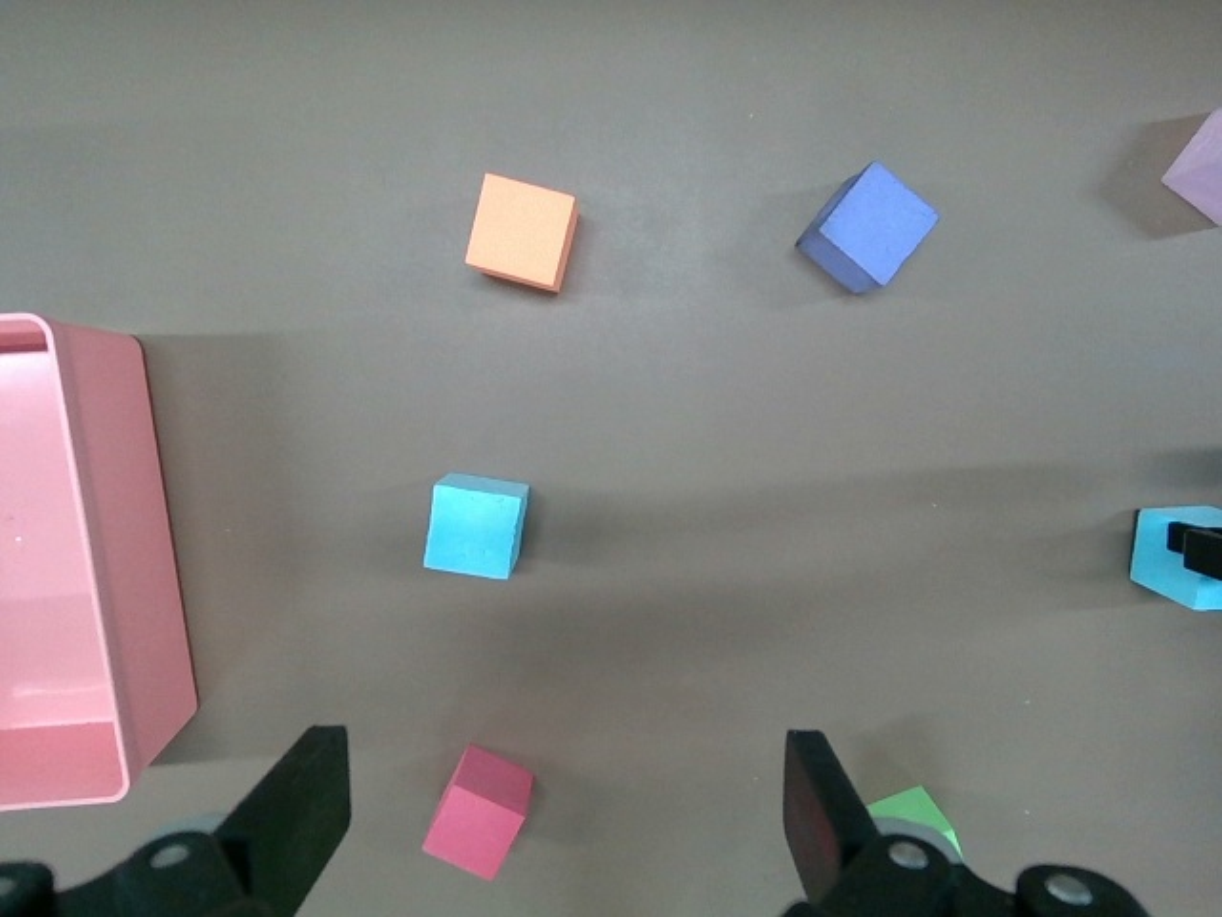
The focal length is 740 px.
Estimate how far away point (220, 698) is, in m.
0.592
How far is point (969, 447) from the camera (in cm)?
57.3
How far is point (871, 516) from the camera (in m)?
0.580
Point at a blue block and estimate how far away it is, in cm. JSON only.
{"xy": [875, 220], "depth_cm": 48.7}
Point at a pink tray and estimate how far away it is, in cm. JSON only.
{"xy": [100, 577], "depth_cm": 47.5}
